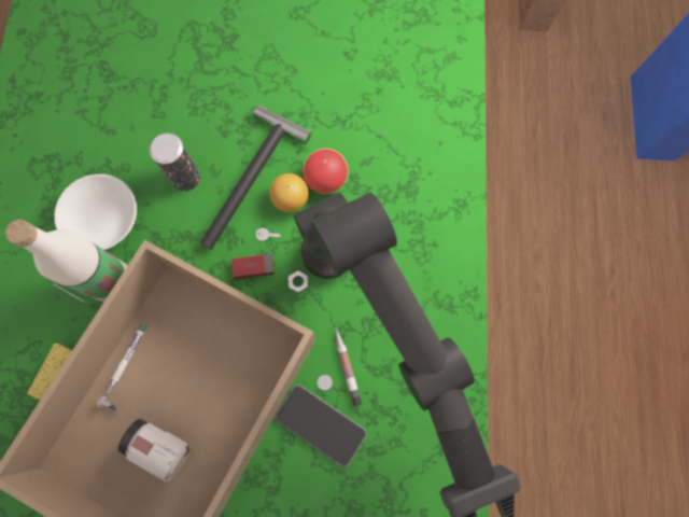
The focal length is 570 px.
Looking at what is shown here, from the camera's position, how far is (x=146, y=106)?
3.543 feet

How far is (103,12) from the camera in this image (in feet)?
3.698

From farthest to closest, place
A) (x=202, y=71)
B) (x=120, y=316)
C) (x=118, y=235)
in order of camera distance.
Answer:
(x=202, y=71)
(x=118, y=235)
(x=120, y=316)

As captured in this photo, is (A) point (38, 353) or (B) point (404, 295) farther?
(A) point (38, 353)

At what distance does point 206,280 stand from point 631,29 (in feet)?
6.889

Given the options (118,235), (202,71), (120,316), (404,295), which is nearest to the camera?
(404,295)

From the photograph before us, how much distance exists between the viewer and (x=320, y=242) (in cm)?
67.2

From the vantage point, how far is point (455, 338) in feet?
3.228

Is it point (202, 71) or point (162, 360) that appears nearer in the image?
point (162, 360)

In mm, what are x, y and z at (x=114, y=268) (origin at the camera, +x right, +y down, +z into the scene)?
(-367, 16, 917)

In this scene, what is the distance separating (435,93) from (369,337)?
1.586 feet

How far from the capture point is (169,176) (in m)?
0.967

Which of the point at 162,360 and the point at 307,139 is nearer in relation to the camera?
the point at 162,360

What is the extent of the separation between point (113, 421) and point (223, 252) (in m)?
0.331

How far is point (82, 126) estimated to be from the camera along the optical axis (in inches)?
42.04

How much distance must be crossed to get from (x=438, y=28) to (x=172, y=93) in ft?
1.744

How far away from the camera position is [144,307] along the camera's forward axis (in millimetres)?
985

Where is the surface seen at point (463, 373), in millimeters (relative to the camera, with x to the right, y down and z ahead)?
(154, 148, 741)

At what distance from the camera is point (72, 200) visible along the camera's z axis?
1015 mm

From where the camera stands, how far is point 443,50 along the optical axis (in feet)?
3.671

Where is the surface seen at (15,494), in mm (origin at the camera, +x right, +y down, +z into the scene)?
(-460, 330, 802)

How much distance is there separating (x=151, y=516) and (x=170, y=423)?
0.466 ft

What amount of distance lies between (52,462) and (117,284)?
0.317m
